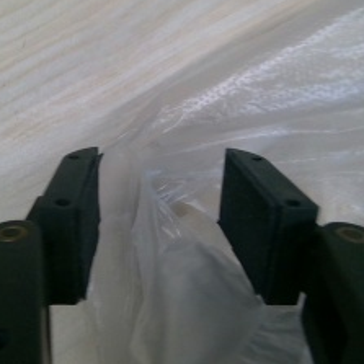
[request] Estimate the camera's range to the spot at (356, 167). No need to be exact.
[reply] approx. 14 centimetres
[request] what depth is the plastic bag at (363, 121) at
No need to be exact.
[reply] approx. 14 centimetres
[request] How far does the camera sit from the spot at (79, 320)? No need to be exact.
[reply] approx. 12 centimetres
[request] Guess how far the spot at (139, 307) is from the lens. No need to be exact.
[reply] approx. 12 centimetres
